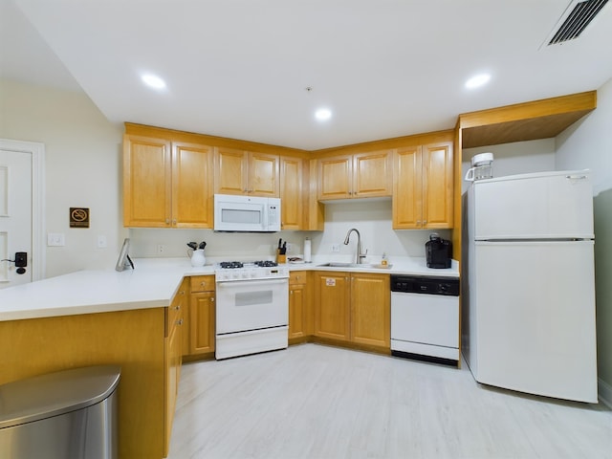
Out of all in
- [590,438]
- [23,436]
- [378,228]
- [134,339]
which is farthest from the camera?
[378,228]

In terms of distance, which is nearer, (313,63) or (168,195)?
(313,63)

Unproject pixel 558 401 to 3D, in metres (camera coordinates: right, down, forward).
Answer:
(1.89, 1.28, 1.93)

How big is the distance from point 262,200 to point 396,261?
70.6 inches

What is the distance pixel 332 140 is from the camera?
300cm

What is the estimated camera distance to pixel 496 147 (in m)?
2.81

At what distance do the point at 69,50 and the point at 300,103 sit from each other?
1516 millimetres

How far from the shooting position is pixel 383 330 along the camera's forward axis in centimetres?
268

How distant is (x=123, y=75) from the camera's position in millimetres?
1796

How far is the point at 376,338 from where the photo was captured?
271cm

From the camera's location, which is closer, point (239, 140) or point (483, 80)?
point (483, 80)

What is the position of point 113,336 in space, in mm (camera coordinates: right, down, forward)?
(-935, 517, 1251)

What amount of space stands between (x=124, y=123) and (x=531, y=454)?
400 centimetres

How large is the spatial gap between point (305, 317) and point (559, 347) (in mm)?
2164

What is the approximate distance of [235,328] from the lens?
8.55ft

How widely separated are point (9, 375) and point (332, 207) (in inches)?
122

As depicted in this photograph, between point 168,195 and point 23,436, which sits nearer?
point 23,436

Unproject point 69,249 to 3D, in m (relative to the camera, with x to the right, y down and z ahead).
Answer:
(-2.30, 0.19, 2.50)

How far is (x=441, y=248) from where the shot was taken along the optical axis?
2.68 metres

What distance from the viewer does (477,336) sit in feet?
6.97

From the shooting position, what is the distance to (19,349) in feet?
3.72

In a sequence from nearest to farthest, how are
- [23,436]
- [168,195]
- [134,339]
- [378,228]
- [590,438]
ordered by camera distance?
1. [23,436]
2. [134,339]
3. [590,438]
4. [168,195]
5. [378,228]

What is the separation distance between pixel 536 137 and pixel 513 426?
2.60m
